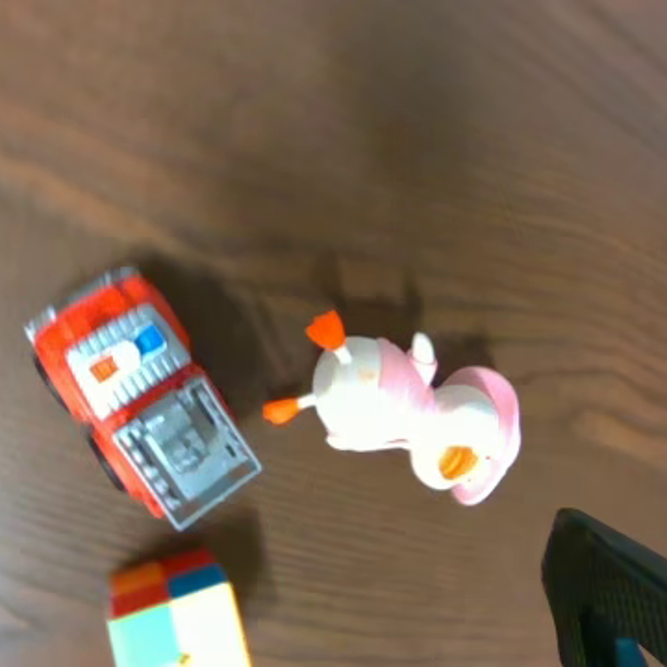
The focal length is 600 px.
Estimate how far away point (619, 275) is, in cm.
37.0
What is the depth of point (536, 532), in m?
0.346
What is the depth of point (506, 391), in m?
0.288
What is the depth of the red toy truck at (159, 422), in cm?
24.1
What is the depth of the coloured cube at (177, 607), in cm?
24.9
